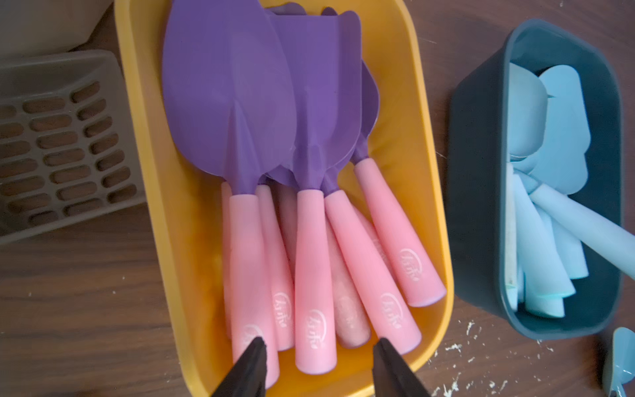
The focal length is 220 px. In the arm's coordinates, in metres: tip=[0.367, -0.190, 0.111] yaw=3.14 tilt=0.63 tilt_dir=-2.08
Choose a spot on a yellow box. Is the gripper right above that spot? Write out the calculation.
Yellow box: at (182, 192)
Where the gripper would land: (293, 299)
Error right in the image ≈ -0.063 m
Error up in the image ≈ 0.061 m
Image right, in the arm's axes = (cos(yaw), sin(yaw)) = (cos(3.14), sin(3.14)) = (-1.000, 0.002)
Image up, in the arm's axes = (-sin(yaw), cos(yaw)) = (-0.002, -1.000)
Move = error right * image right + error up * image up = -0.063 * (-1.000, 0.002) + 0.061 * (-0.002, -1.000) = (0.063, -0.061) m
Goal = tip + move = (0.367, -0.190) + (0.063, -0.061) = (0.430, -0.251) m
Length of the move = sqrt(0.063^2 + (-0.061)^2) = 0.088 m
Lined up (within 0.02 m)? 0.088 >= 0.02, so no
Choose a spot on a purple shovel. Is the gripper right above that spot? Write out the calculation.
Purple shovel: at (228, 87)
Where the gripper would land: (293, 299)
Error right in the image ≈ -0.040 m
Error up in the image ≈ 0.120 m
Image right, in the arm's axes = (cos(yaw), sin(yaw)) = (cos(3.14), sin(3.14)) = (-1.000, 0.002)
Image up, in the arm's axes = (-sin(yaw), cos(yaw)) = (-0.002, -1.000)
Move = error right * image right + error up * image up = -0.040 * (-1.000, 0.002) + 0.120 * (-0.002, -1.000) = (0.040, -0.120) m
Goal = tip + move = (0.367, -0.190) + (0.040, -0.120) = (0.407, -0.310) m
Length of the move = sqrt(0.040^2 + (-0.120)^2) = 0.126 m
Lined up (within 0.02 m)? 0.126 >= 0.02, so no
